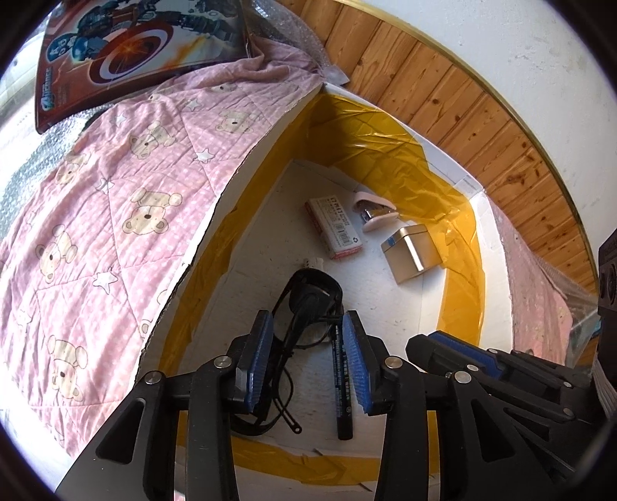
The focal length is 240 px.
Q1. So how far away from us is the white box near (495, 246) in this picture in meters? A rough figure will do. Return JSON.
A1. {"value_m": 0.18}

Q2. So how far away from us is the surface at (133, 97) in this picture in meters? A rough figure will do. Return JSON.
A2. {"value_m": 0.24}

Q3. So how far away from us is the surface at (331, 244) in this picture in meters? A rough figure will do. Return JSON.
A3. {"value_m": 0.24}

Q4. So how far away from us is the black marker near (343, 381) in this picture in meters? A rough figure will do. Return JSON.
A4. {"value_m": 0.18}

Q5. So how far away from us is the surface at (339, 159) in this picture in meters? A rough figure will do. Return JSON.
A5. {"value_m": 0.26}

